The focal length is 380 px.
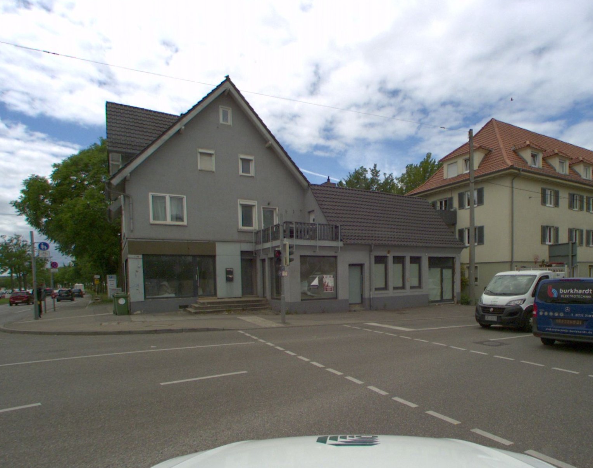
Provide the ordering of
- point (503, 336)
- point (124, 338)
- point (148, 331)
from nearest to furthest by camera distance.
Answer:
1. point (503, 336)
2. point (124, 338)
3. point (148, 331)

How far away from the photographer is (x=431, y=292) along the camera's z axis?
21794 millimetres

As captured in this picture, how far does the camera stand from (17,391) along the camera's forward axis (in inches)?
228

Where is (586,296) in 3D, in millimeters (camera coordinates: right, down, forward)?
(6747, 1378, 7909)

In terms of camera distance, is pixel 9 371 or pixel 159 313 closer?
pixel 9 371

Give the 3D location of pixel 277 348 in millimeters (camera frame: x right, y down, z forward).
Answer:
(-464, 2806, 9177)

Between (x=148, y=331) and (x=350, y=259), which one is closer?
(x=148, y=331)

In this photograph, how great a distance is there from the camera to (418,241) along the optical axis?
2128 centimetres

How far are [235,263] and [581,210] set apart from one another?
28266mm

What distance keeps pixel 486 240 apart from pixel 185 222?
67.4ft

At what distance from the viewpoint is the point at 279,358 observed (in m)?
7.95

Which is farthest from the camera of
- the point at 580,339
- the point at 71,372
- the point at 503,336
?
the point at 503,336

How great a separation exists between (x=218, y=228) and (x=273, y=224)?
325 cm

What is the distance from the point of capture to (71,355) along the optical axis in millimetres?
8732

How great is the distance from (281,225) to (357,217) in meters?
5.33

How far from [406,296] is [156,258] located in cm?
1336

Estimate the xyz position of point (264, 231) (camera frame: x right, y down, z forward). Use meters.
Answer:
(-1.62, -0.07, 20.53)

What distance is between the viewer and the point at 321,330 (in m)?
12.7

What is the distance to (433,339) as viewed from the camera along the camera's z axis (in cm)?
1038

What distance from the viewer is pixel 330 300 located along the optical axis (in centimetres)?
1851

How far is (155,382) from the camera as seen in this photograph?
6100 mm

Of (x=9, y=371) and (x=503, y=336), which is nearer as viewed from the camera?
(x=9, y=371)

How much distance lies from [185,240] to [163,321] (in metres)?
5.73
